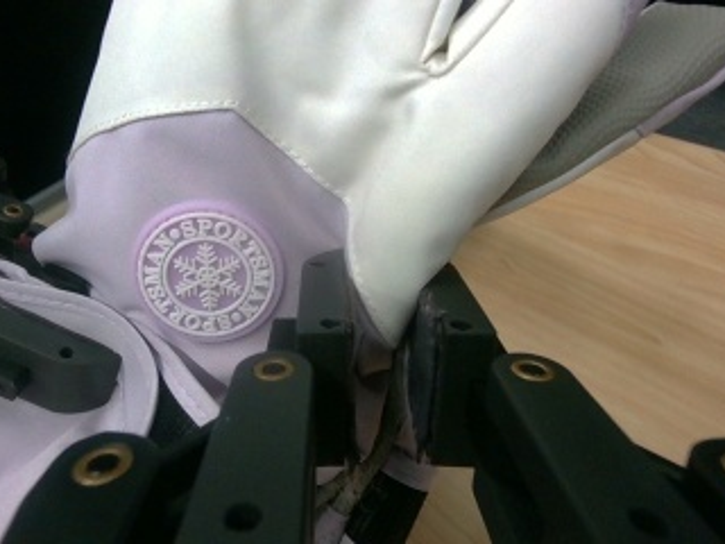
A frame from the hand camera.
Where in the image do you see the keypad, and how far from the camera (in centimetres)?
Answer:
Not in this picture
